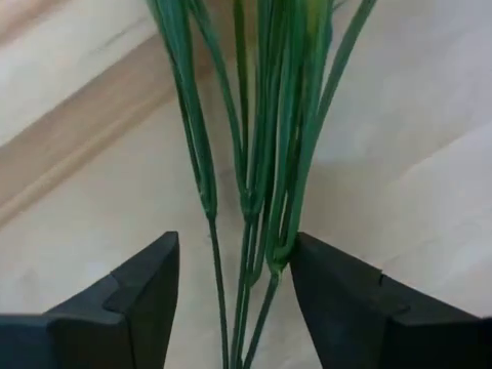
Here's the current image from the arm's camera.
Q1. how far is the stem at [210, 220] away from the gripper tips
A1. 1.7 centimeters

